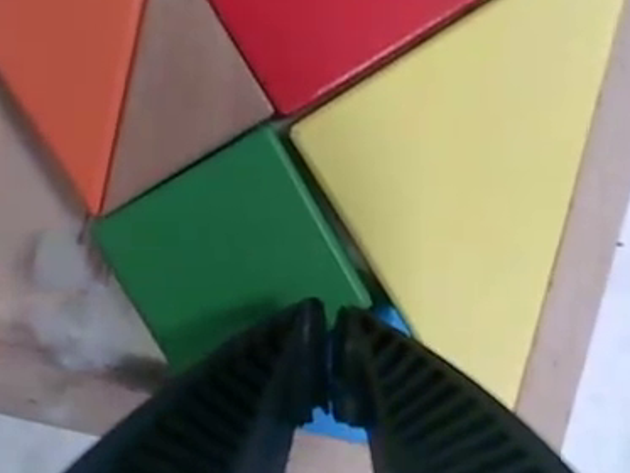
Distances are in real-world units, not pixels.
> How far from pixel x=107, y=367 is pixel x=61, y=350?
Around 8mm.
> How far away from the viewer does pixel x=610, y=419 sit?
It's 135mm away.
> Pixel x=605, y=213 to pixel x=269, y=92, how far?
roughly 58mm
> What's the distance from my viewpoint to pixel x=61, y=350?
Roughly 134mm.
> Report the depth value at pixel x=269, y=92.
121mm.
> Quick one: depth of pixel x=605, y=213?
Close to 123mm.
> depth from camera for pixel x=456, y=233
Pixel x=456, y=233 sits about 124mm away.
